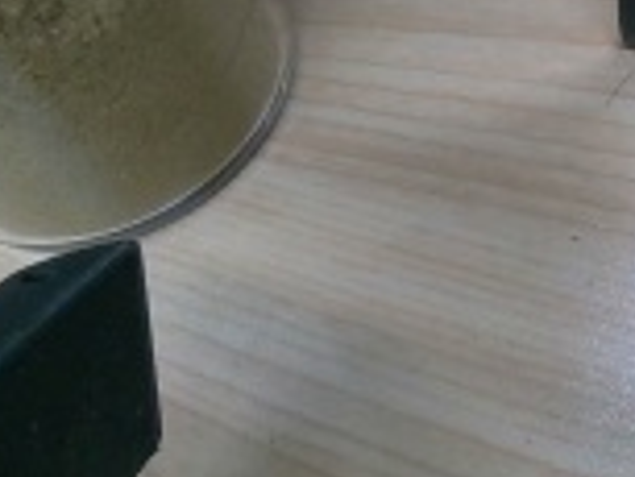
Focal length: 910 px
1. For this image, determine the depth of the pale wood worktop near (599, 230). No need to be exact.
It's 10 centimetres away.
2. Could you figure out which of pixel (446, 362) and pixel (520, 6) is farther away?
Pixel (520, 6) is further away.
